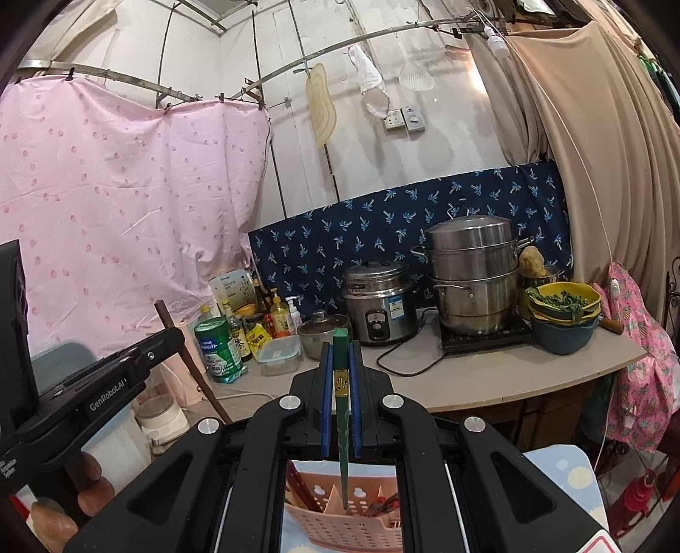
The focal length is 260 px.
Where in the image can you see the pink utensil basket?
(340, 525)

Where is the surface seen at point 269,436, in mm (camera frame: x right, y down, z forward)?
(-19, 40, 61)

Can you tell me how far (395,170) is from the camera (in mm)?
1076

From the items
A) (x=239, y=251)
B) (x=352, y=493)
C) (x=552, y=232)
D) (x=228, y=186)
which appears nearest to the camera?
(x=352, y=493)

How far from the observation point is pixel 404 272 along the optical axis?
0.87 meters

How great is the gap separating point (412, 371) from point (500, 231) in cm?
45.0

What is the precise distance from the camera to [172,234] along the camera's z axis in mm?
821

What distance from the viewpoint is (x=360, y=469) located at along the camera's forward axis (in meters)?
0.42

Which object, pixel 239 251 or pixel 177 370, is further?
pixel 239 251

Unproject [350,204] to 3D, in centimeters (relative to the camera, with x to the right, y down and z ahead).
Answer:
(3.7, -33.4, 105.5)

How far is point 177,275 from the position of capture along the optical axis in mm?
823

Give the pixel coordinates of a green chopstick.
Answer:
(342, 425)

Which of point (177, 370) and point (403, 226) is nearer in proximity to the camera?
point (177, 370)

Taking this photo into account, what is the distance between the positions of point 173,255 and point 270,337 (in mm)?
504

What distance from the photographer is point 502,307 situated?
647 millimetres

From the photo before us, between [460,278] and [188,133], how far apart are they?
116.8 cm

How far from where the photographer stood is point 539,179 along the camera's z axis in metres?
0.77

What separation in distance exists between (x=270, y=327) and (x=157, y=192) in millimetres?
710

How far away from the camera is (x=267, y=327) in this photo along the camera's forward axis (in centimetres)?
103.9
